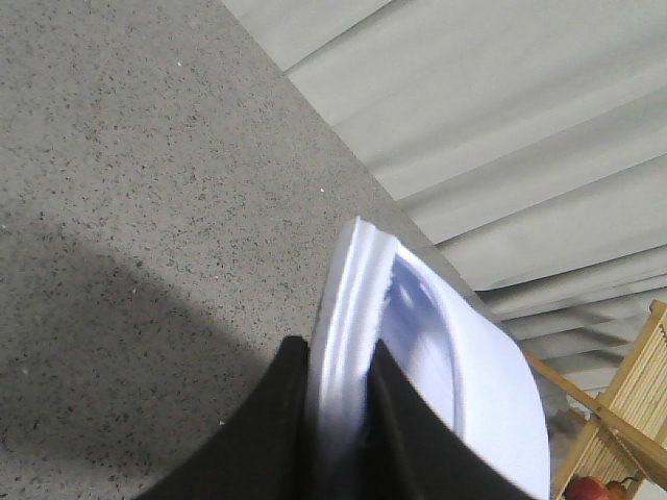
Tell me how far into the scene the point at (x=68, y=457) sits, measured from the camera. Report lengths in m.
0.244 m.

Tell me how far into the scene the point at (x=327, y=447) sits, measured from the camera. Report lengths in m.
0.090 m.

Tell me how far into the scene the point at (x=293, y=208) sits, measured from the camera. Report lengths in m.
0.484 m.

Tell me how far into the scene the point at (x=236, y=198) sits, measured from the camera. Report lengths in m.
0.413 m.

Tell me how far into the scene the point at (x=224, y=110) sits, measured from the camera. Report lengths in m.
0.438 m.

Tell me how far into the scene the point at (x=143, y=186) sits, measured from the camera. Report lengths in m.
0.334 m.

